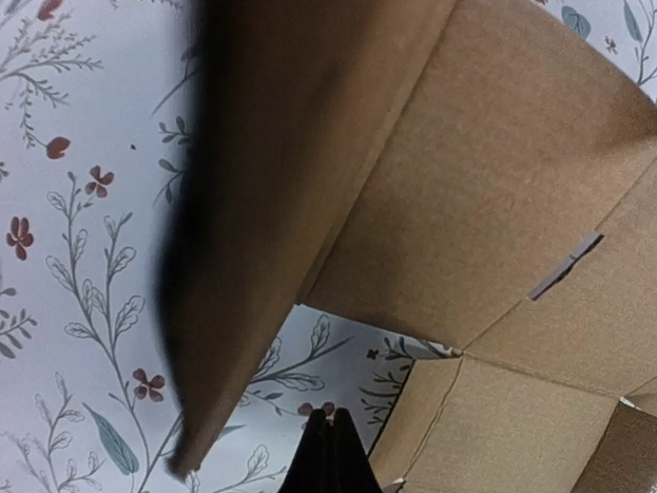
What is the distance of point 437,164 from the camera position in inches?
2.83

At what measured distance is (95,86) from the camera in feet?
0.355

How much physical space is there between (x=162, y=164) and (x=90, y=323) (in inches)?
2.56

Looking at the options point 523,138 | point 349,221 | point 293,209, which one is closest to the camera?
point 523,138

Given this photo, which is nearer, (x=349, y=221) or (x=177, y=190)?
(x=349, y=221)

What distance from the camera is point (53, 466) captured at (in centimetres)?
11.0

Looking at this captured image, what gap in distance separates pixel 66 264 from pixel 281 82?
0.337 feet

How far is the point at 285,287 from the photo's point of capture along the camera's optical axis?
0.112 metres

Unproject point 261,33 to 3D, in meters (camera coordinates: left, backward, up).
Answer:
(0.024, -0.112, 0.076)

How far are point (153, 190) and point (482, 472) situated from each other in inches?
6.72

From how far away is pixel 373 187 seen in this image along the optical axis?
3.12 inches

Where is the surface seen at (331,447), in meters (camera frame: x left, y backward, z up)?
(-0.001, -0.074, -0.046)

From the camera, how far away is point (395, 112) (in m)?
0.066

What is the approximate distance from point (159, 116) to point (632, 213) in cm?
14.8

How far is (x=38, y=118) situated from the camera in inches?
4.19

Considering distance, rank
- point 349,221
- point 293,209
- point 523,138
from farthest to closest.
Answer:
point 293,209
point 349,221
point 523,138

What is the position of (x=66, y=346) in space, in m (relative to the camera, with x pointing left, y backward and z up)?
(0.101, -0.110, -0.039)

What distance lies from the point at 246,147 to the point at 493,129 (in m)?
0.079

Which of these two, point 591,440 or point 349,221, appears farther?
point 591,440

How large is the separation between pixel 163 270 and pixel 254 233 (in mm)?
34

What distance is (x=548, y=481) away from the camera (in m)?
0.126

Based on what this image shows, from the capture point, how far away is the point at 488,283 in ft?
0.308
